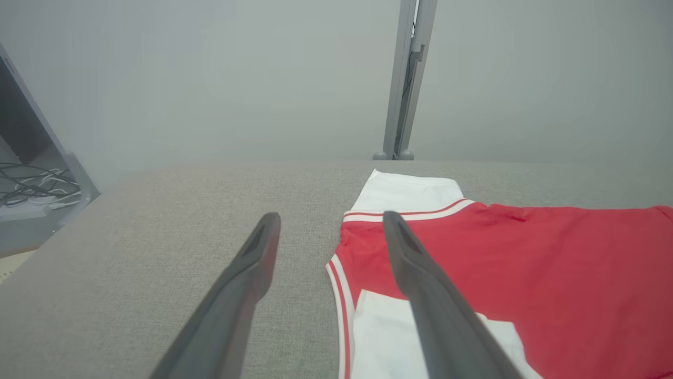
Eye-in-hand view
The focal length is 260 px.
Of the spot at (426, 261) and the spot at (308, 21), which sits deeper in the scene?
the spot at (308, 21)

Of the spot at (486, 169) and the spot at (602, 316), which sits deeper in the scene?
the spot at (486, 169)

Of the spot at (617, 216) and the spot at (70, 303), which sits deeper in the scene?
the spot at (617, 216)

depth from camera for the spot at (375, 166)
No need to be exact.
~42 centimetres

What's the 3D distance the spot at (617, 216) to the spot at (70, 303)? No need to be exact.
~63 centimetres

